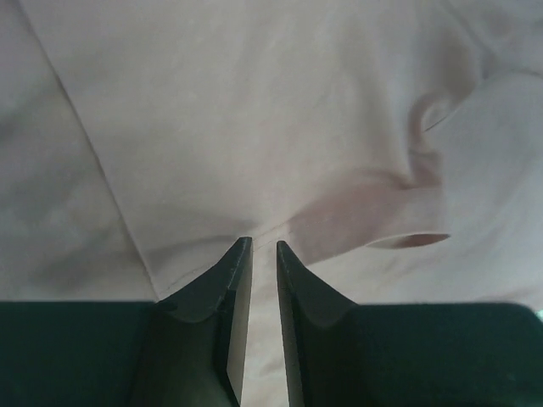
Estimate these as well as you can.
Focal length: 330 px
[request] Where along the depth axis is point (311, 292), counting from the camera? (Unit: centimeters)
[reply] 8.5 centimeters.
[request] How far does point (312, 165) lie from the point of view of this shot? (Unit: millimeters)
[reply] 168 millimeters.
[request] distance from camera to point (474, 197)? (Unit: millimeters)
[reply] 248 millimeters.
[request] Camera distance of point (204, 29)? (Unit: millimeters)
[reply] 120 millimeters.
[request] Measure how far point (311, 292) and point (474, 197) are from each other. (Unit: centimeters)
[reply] 22.0 centimeters.
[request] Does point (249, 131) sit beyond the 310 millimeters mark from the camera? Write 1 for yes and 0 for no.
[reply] 0
